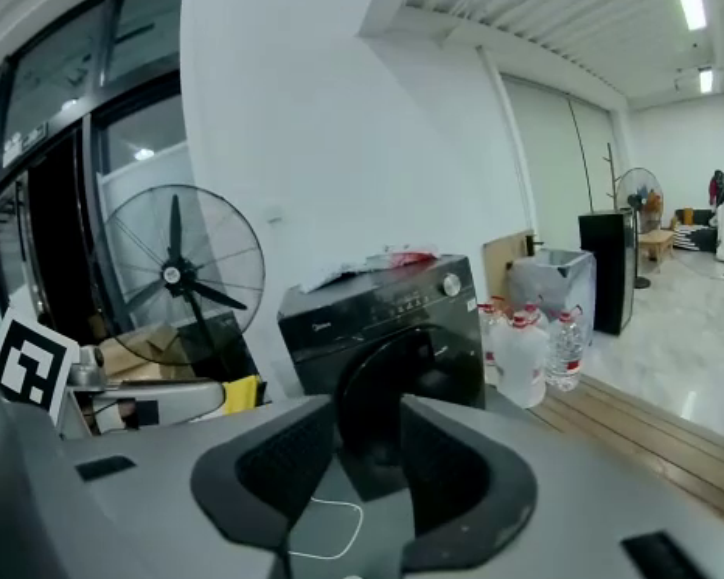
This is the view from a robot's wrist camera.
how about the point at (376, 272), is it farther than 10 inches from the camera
Yes

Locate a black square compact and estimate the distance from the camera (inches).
Black square compact not found

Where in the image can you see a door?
(370, 426)

